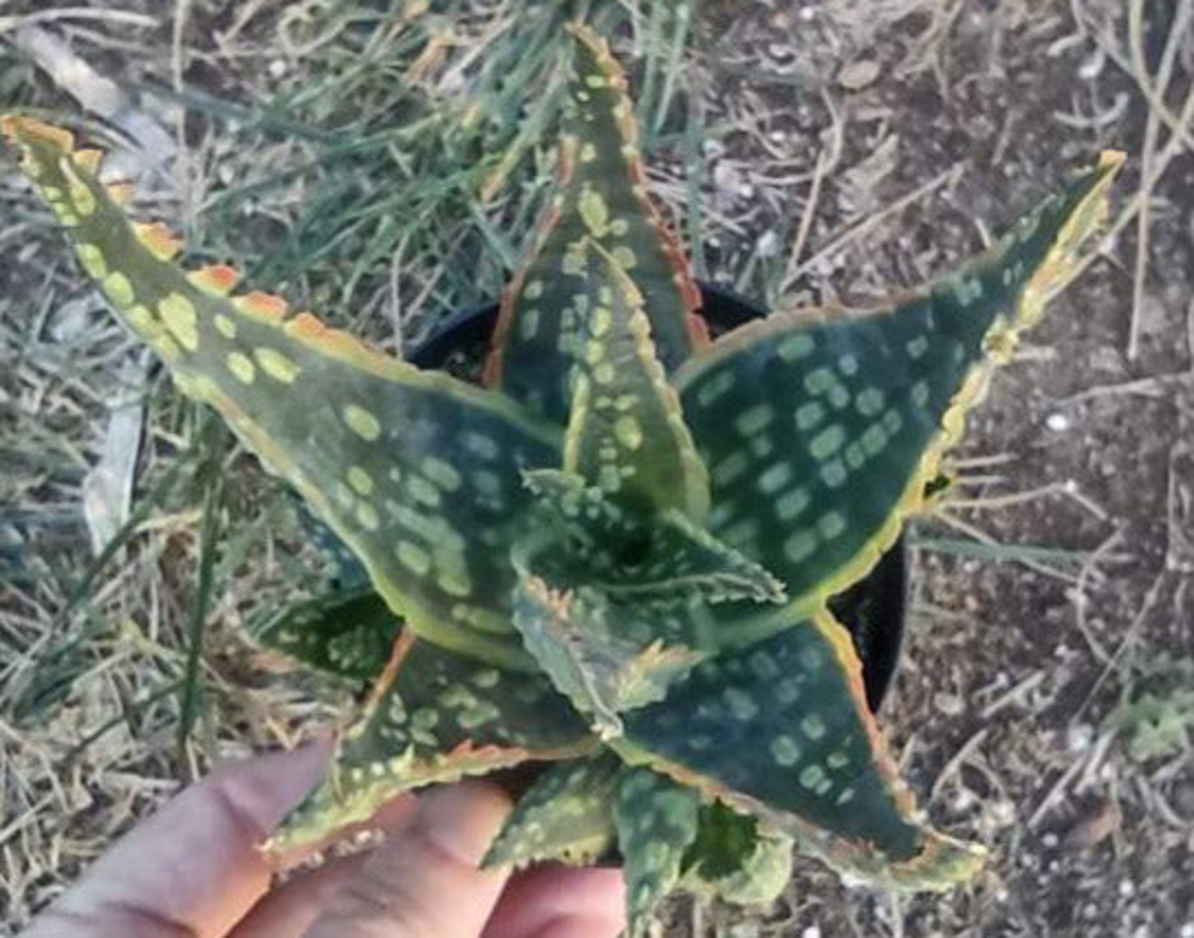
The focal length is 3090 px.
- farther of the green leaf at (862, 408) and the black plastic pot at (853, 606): The black plastic pot
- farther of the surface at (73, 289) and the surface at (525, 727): The surface at (73, 289)
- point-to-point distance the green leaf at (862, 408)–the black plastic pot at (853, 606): 12 centimetres
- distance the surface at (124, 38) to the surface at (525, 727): 26 centimetres
